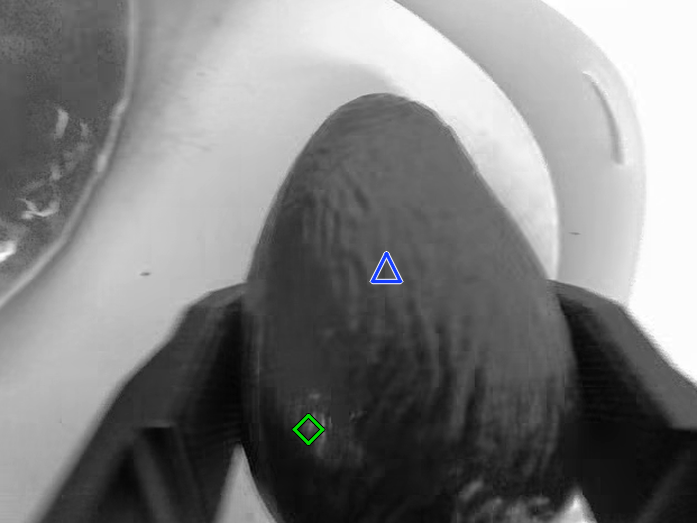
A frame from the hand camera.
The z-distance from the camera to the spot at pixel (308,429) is 5.8 cm.
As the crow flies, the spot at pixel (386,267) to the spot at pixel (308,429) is 2.4 cm.
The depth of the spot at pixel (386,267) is 6.1 cm.
